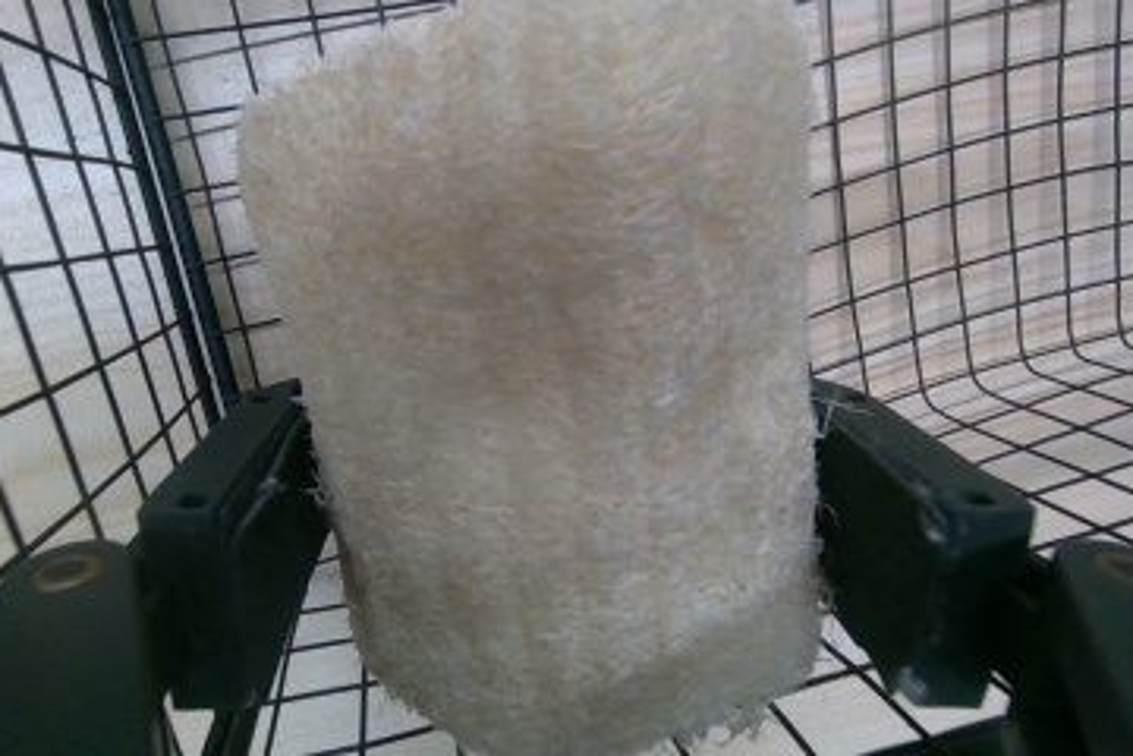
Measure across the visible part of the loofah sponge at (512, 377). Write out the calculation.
Physical size: about 5.1 cm
Edge pixels: (307, 382), (808, 372)
Size in pixels = sqrt((808 - 307)^2 + (382 - 372)^2) = 501 px
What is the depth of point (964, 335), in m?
0.160
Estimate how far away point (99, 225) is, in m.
0.116
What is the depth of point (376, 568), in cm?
7.4
